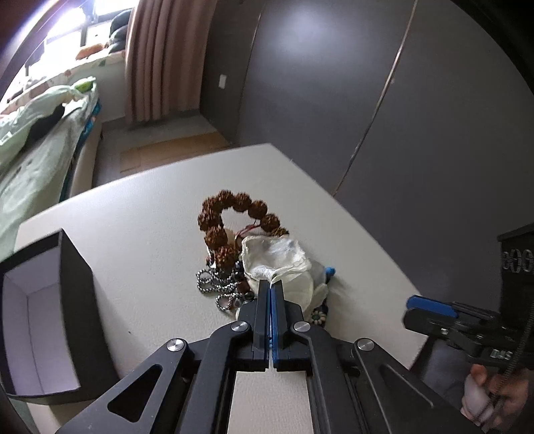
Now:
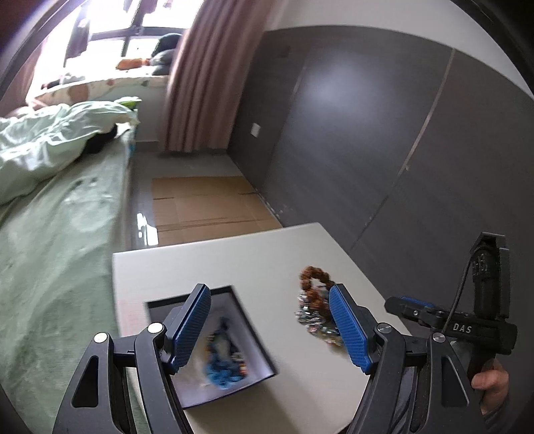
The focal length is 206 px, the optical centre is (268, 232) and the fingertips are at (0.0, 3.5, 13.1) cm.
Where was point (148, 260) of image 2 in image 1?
[50, 220]
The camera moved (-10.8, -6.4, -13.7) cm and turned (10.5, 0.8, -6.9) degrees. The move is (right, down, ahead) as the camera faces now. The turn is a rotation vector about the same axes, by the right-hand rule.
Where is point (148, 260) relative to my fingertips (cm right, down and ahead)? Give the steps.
Same point in image 1: (50, 220)
Lens distortion: too large to triangulate
Depth by eye ≈ 27.2 cm
Right of the camera ≈ -18.2 cm
Down from the camera ≈ 4.3 cm
From the fingertips = (right, down, depth) − fingertips = (-18.2, 4.3, 27.2) − (0.0, 3.5, 13.1) = (-18.2, 0.8, 14.1) cm
Would the fingertips close on that exact spot? no
